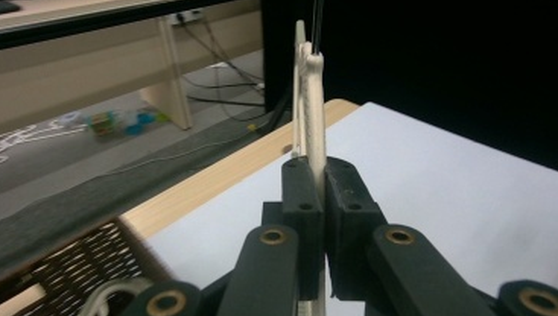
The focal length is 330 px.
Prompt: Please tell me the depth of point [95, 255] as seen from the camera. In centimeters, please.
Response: ~35.9 cm

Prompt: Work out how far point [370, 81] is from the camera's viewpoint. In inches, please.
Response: ~47.7 in

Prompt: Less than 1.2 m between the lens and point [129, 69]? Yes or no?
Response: no

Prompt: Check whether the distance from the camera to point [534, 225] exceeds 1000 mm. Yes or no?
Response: no

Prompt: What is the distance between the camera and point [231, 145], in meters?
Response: ~1.784 m

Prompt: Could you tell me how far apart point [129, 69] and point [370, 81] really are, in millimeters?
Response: ~1092 mm

